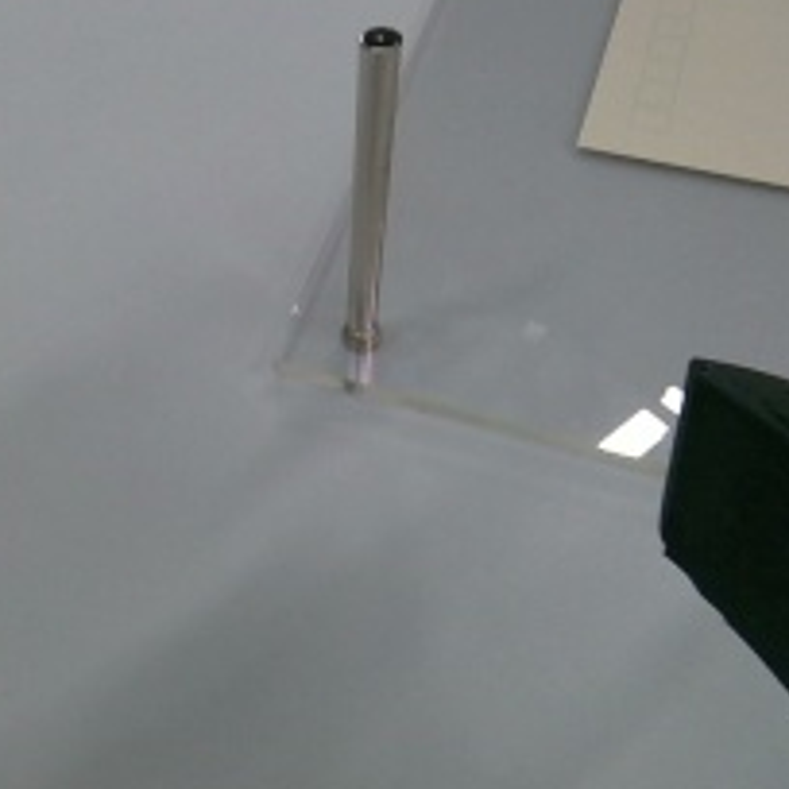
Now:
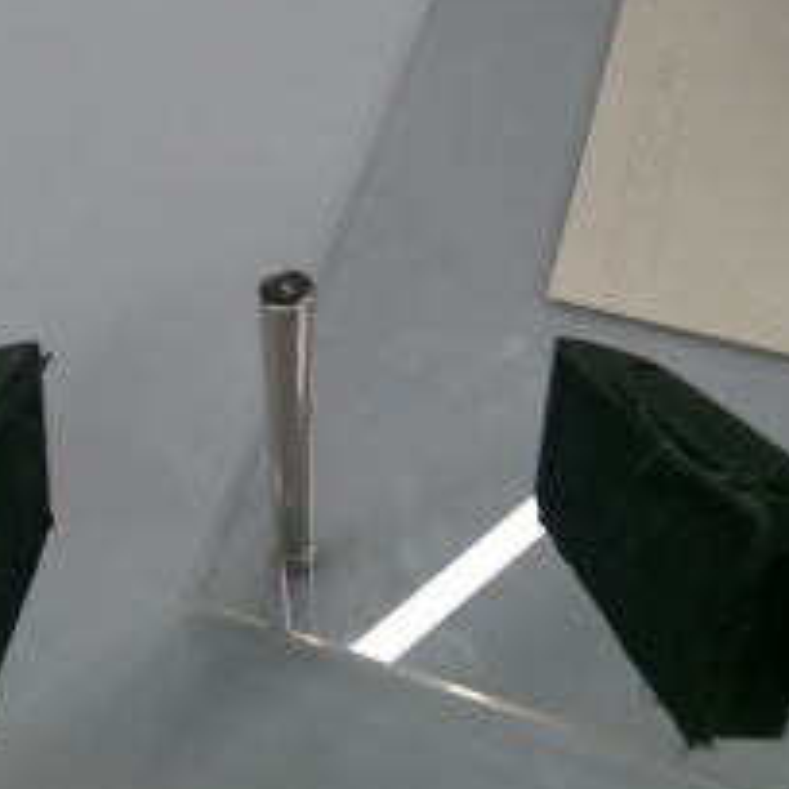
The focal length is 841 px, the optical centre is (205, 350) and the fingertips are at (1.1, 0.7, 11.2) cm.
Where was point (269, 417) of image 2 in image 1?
[356, 176]
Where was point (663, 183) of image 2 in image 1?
[680, 60]
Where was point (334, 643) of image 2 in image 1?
[400, 401]
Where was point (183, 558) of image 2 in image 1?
[267, 340]
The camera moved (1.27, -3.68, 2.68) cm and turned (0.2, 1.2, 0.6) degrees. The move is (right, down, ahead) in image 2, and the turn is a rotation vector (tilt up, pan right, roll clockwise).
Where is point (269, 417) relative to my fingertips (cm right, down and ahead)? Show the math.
In image 1: (356, 176)
Lens distortion: small
Corrected for the turn = (356, 176) rotated by (-0.2, -1.2, -0.6) degrees = (336, 178)
Disparity in y = 178 - 417 = -239 px
Pixels from centre = 178 - 350 = -172 px
Depth = (focal length * move down - pixels from centre * move ahead) / disparity = (841 * (-3.68) - (-172) * 2.68) / (-239) = (-3094.88 - (-460.96)) / (-239) = -2633.92 / (-239) = 11.0 cm
Right of the camera = (x - centre x) * depth / focal length = (269 - 205) * 11.0 / 841 = 0.8 cm
Down from the camera = (y - centre y) * depth / focal length = (417 - 350) * 11.0 / 841 = 0.9 cm
From the fingertips = (right, down, depth) - fingertips = (0.8, 0.9, 11.0) - (1.1, 0.7, 11.2) = (-0.3, 0.2, -0.2) cm
Between the fingers? yes
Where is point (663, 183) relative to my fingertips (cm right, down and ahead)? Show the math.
In image 1: (680, 60)
Lens distortion: small
Corrected for the turn = (680, 60) rotated by (-0.2, -1.2, -0.6) degrees = (653, 62)
Disparity in y = 62 - 183 = -121 px
Pixels from centre = 62 - 350 = -288 px
Depth = (focal length * move down - pixels from centre * move ahead) / disparity = (841 * (-3.68) - (-288) * 2.68) / (-121) = (-3094.88 - (-771.84)) / (-121) = -2323.04 / (-121) = 19.2 cm
Right of the camera = (x - centre x) * depth / focal length = (663 - 205) * 19.2 / 841 = 10.5 cm
Down from the camera = (y - centre y) * depth / focal length = (183 - 350) * 19.2 / 841 = -3.8 cm
From the fingertips = (right, down, depth) - fingertips = (10.5, -3.8, 19.2) - (1.1, 0.7, 11.2) = (9.4, -4.5, 8.0) cm
Between the fingers? no
